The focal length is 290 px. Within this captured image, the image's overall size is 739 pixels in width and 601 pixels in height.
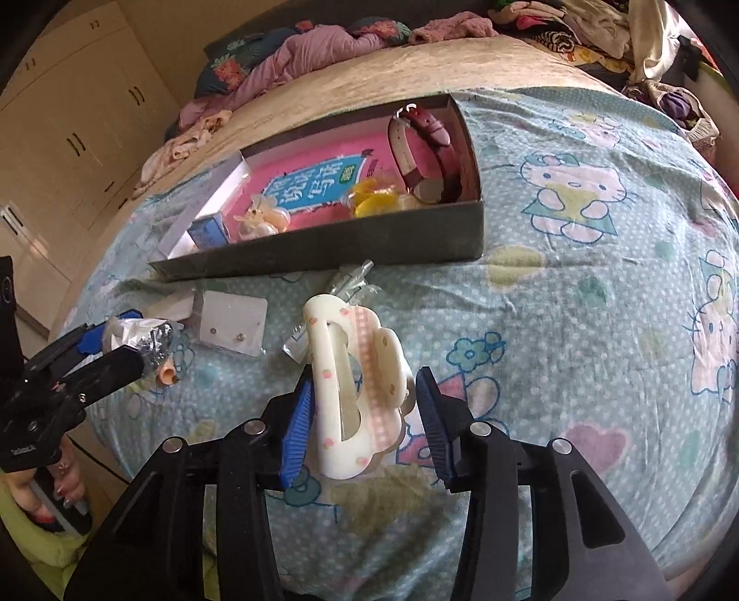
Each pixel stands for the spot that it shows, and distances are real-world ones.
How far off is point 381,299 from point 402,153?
105 mm

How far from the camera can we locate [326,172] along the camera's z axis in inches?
10.20

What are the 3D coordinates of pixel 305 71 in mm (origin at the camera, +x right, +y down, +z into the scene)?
(-306, -1160, 1043)

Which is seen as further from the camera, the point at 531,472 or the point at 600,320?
the point at 600,320

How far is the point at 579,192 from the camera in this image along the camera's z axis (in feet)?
0.50

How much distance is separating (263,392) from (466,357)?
4.68 inches

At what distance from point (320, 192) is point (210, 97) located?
1419 millimetres

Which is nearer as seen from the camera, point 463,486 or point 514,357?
point 463,486

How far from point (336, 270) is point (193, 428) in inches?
5.98

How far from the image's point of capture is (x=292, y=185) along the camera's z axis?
0.885ft

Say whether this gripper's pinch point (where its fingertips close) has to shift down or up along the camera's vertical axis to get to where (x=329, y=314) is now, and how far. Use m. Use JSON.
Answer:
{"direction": "up", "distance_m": 0.032}

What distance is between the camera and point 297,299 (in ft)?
0.62

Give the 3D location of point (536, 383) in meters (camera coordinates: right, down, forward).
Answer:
(0.076, 0.036, 0.108)

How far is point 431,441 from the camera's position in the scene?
8.6 cm

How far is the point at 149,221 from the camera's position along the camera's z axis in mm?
433

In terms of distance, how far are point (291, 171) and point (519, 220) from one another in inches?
10.08

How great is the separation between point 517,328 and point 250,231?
0.20 meters

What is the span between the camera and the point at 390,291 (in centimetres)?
16.9

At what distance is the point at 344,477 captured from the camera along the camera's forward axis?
9.5cm

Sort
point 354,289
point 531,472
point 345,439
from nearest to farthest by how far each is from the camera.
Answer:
1. point 531,472
2. point 345,439
3. point 354,289

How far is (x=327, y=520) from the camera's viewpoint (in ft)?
0.35

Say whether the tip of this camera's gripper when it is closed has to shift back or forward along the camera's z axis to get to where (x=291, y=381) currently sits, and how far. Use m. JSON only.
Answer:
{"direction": "forward", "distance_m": 0.030}

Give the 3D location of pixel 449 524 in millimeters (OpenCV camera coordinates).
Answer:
(34, 91, 88)

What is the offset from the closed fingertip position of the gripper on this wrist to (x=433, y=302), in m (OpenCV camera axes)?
(0.035, -0.037, 0.023)

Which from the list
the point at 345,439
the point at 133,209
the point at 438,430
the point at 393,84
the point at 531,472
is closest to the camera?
the point at 531,472

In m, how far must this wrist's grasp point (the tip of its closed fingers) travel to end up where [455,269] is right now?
0.08

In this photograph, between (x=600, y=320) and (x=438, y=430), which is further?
(x=600, y=320)
